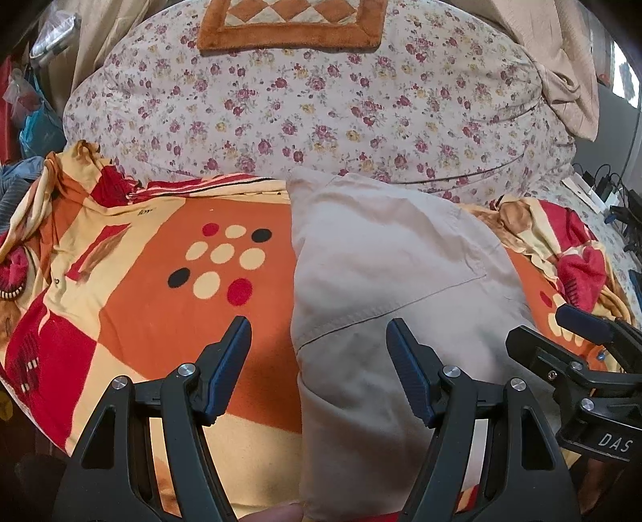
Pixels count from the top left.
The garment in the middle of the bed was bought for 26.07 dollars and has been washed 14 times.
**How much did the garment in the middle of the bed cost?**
26.07 dollars

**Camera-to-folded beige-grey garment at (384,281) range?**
17.9 cm.

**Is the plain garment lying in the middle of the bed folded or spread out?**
It is folded into a long shape.

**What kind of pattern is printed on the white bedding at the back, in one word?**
floral

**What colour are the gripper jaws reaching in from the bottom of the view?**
black

